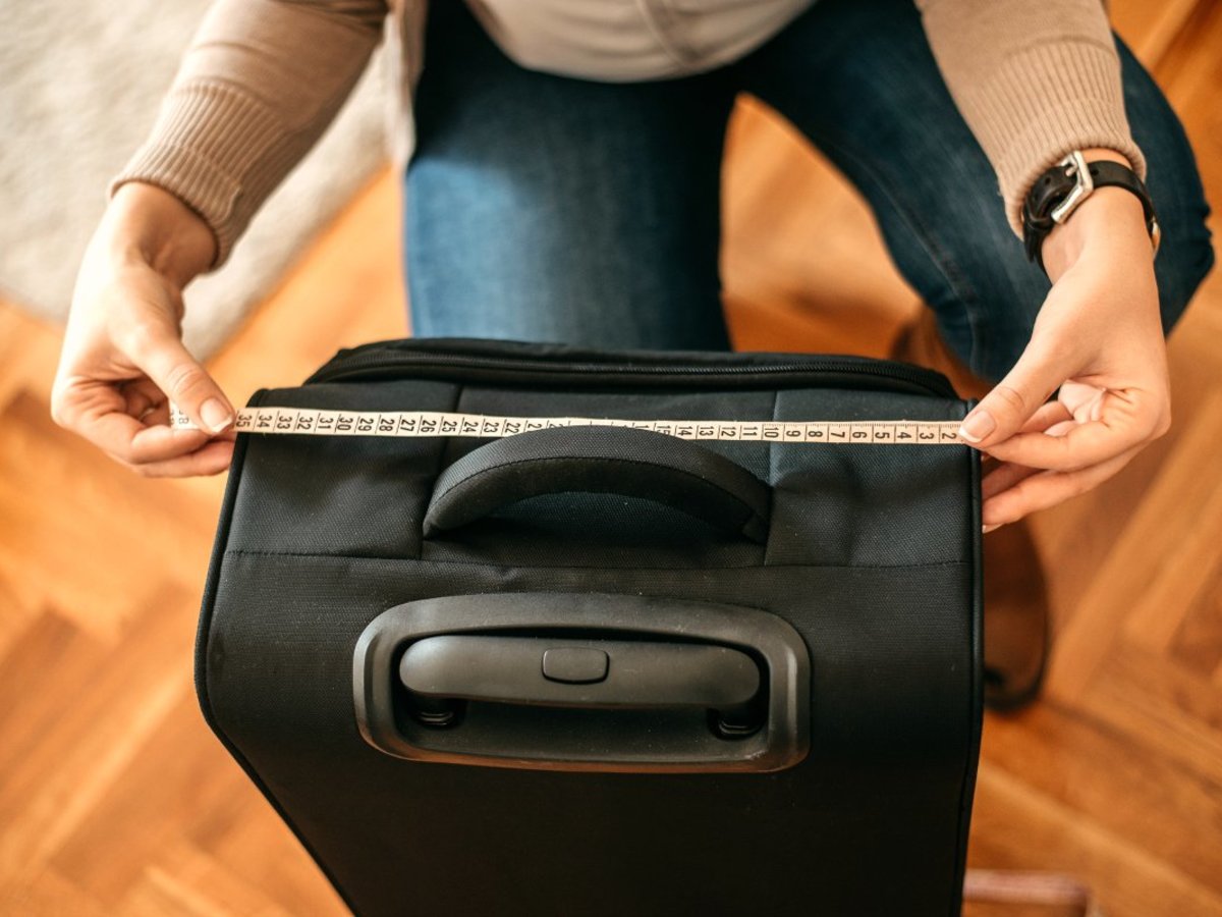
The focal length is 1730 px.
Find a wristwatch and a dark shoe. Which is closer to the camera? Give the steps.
Wristwatch: at (1071, 195), depth ~ 84.3 cm
Dark shoe: at (1001, 554), depth ~ 119.6 cm
Comparison: 84.3 < 119.6
Closer: wristwatch
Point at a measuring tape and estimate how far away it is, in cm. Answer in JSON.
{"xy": [543, 423], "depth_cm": 79.5}
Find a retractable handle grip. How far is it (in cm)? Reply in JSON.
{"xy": [579, 673], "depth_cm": 71.6}
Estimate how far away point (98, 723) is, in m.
1.270
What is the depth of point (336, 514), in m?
0.774
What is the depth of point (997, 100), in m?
0.896
